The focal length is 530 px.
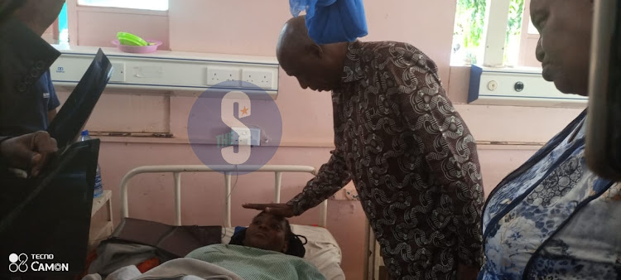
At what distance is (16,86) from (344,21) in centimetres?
77

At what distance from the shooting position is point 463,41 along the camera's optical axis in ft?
8.45

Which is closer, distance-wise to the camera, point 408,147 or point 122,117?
point 408,147

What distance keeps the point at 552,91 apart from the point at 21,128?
234 centimetres

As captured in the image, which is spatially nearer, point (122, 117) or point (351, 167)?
point (351, 167)

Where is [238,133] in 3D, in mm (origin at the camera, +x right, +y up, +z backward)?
(-318, 27, -2305)

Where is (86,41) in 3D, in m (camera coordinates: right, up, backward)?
(-0.94, 0.41, -2.20)

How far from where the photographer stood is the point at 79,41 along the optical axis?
2.19 meters

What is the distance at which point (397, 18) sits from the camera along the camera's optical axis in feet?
7.65

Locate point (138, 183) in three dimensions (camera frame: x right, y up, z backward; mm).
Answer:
(-763, -193, -2332)

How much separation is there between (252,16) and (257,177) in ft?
2.36

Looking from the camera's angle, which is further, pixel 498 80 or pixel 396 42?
pixel 498 80

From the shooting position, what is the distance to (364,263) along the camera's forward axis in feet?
7.23

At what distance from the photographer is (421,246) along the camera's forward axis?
1360 millimetres

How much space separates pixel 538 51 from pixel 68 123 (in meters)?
0.69

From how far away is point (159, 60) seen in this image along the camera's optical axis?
210cm

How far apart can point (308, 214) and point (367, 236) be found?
410mm

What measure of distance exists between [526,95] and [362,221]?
971 millimetres

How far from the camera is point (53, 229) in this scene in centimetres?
83

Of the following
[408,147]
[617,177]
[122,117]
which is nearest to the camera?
[617,177]

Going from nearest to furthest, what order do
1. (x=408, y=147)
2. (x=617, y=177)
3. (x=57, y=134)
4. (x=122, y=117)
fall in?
1. (x=617, y=177)
2. (x=57, y=134)
3. (x=408, y=147)
4. (x=122, y=117)

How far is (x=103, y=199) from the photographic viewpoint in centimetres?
194

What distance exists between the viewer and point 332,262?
2.00m
